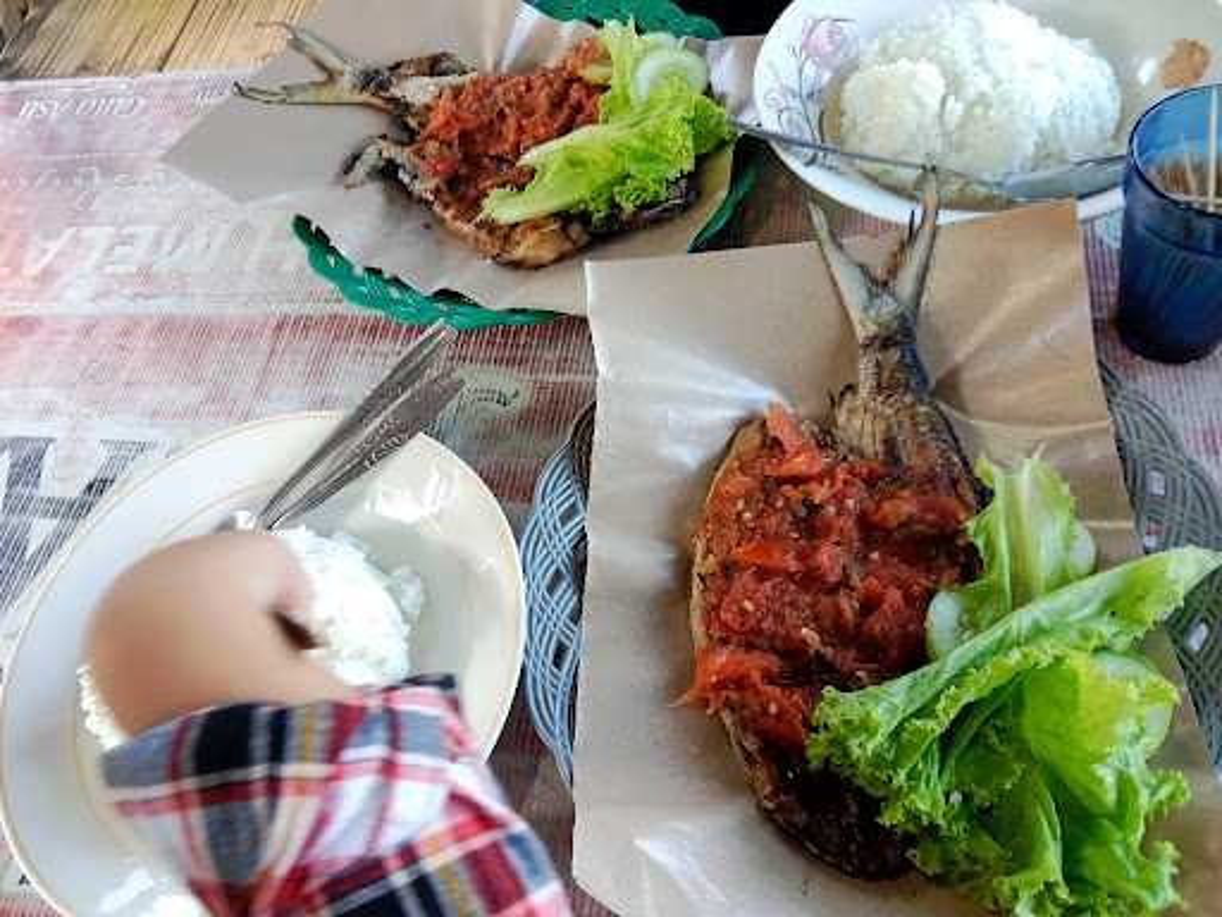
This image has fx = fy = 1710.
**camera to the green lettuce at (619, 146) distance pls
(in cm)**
Roughly 86.7 centimeters from the viewpoint.

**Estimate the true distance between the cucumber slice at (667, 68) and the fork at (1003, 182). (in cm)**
roughly 19.8 centimeters

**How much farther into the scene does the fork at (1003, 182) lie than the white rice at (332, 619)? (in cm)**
The fork at (1003, 182) sits 16.1 centimeters further back.

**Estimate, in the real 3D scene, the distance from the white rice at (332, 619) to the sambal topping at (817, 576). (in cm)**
The distance is about 19.9 centimeters.

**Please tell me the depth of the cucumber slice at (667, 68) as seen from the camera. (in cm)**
About 89.7 centimeters from the camera.

